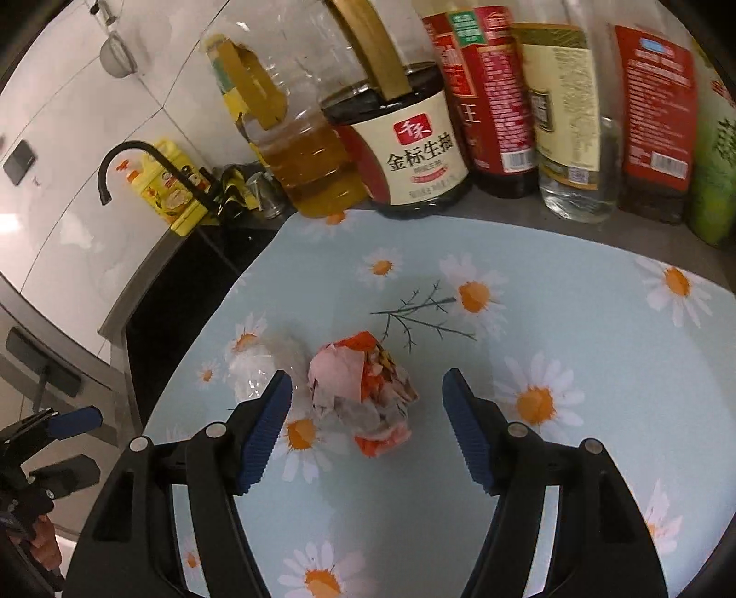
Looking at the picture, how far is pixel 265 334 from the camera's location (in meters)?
0.227

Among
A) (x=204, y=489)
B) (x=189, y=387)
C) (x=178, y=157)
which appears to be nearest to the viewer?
(x=204, y=489)

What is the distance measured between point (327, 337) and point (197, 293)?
0.569 meters

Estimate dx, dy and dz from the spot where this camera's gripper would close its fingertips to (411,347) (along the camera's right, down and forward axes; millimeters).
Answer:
(26, -12, 35)

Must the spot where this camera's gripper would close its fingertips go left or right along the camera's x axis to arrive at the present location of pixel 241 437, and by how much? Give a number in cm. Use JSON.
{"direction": "left", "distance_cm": 3.8}

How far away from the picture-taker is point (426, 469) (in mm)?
120

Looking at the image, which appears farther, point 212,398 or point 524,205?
point 212,398

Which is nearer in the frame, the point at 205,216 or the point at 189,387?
the point at 189,387

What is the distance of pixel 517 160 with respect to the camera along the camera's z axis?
16.5 centimetres

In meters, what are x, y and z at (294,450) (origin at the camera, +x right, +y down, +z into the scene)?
(-0.044, 0.090, 0.155)

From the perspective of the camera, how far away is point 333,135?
0.228 meters

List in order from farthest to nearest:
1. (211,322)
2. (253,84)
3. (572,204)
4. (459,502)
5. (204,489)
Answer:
(211,322), (253,84), (572,204), (459,502), (204,489)

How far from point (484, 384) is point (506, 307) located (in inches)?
1.90

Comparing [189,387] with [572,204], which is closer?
[572,204]

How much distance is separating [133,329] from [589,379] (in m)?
0.758

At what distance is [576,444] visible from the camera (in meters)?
0.092

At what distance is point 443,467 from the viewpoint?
0.383ft

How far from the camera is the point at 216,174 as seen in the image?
0.535m

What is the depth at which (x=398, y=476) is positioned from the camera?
0.403 ft

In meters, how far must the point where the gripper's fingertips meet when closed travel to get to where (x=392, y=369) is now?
0.014

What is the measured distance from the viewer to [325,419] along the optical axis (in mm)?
159

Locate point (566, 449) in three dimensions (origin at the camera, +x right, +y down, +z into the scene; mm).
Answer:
(65, 47, 65)

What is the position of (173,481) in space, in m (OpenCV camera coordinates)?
(-0.058, 0.054, 0.059)

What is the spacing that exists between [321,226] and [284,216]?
0.306 feet

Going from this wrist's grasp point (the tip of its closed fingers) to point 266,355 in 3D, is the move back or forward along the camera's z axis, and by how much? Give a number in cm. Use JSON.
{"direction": "forward", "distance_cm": 2.6}

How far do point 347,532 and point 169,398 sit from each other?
0.782 feet

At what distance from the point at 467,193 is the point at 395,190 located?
0.212ft
